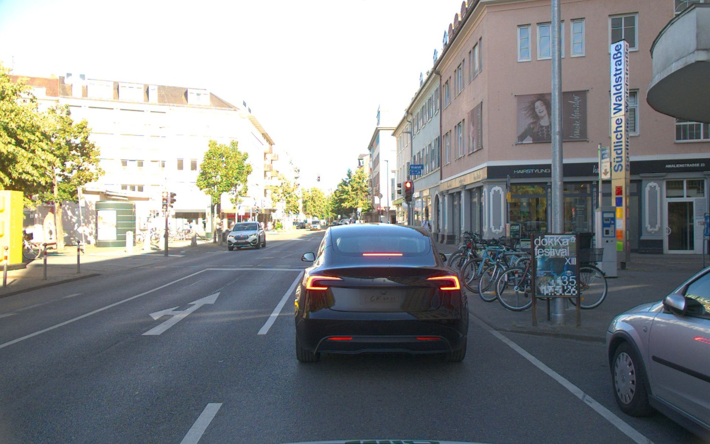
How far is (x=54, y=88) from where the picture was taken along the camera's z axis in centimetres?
7781

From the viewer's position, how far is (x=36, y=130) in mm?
21180

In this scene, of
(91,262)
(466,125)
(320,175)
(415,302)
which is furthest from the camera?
(320,175)

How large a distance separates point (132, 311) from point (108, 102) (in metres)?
75.3

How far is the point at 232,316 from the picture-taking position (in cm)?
950

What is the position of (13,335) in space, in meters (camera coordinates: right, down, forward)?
(-4.96, 1.59, 8.51)

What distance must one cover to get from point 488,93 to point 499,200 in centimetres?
471

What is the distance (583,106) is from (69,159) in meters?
27.1

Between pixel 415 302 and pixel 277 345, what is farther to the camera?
pixel 277 345

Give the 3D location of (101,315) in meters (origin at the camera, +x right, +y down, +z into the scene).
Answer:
(-4.36, 1.56, 10.06)

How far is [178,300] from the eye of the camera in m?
11.6

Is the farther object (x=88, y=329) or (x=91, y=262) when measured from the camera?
(x=91, y=262)

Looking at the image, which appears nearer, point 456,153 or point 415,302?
point 415,302

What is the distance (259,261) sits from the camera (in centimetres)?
2225

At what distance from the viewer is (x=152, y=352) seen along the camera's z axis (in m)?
6.94

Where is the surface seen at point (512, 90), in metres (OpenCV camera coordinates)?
(6.89, -5.53, 27.10)

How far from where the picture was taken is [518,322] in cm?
866

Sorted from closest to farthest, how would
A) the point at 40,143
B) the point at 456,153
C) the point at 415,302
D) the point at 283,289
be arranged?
the point at 415,302 → the point at 283,289 → the point at 40,143 → the point at 456,153

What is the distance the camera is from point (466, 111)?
32.0 meters

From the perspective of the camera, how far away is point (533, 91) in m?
26.8

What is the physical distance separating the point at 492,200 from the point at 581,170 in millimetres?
4028

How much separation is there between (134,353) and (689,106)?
462 inches

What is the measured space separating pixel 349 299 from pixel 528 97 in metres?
23.3
